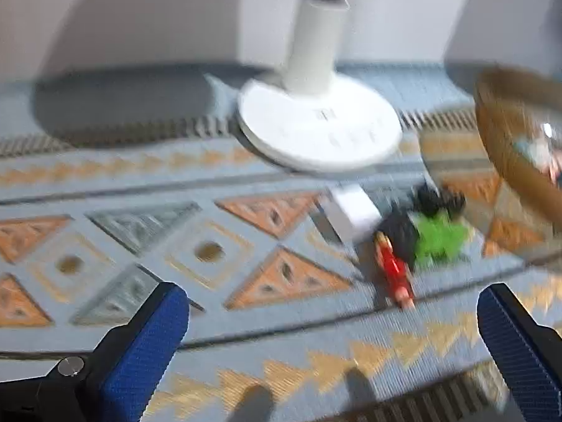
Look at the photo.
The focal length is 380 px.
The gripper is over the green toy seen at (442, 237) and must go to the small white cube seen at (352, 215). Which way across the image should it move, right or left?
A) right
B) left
B
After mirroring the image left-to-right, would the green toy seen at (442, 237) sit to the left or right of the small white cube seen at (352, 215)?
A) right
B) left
B
